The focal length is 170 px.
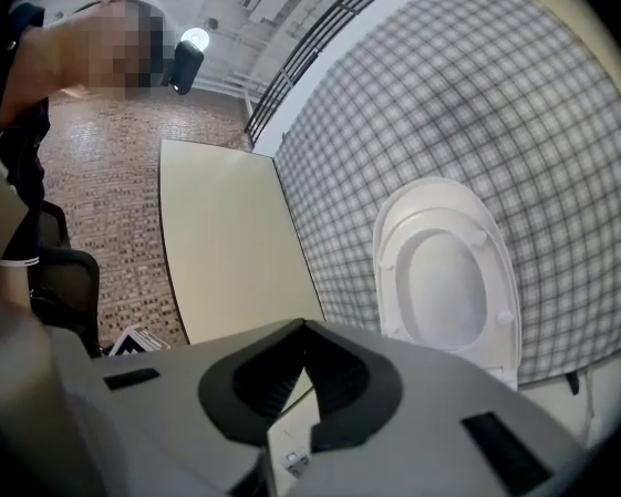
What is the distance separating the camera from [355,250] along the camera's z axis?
2.667ft

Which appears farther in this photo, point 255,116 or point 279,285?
point 255,116

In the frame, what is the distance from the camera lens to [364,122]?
58.5 cm

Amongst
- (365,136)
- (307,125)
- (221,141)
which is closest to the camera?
(365,136)

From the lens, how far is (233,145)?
98.72 inches

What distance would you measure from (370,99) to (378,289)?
2.404 ft

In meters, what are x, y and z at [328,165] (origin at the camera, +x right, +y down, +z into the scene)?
(0.096, -0.430, 0.808)

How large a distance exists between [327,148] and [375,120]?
0.293m

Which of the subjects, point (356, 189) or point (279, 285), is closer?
point (356, 189)

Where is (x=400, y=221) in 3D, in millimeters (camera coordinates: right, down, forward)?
(233, -67, 405)

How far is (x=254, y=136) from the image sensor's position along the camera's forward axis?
258.0 cm

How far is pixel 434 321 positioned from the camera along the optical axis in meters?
0.389

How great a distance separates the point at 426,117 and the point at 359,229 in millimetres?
527

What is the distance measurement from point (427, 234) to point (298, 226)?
872 mm

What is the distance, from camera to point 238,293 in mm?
809

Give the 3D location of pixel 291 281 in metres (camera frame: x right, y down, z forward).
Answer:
(-0.119, 0.213, 1.051)

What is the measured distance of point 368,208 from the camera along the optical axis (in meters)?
0.702

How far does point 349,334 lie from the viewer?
0.273ft

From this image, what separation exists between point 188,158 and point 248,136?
2622mm

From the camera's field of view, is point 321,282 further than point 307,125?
Yes

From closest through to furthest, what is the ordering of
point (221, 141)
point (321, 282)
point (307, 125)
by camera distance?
1. point (307, 125)
2. point (321, 282)
3. point (221, 141)

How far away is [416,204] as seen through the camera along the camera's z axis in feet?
1.240

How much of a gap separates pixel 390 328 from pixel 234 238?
0.822m
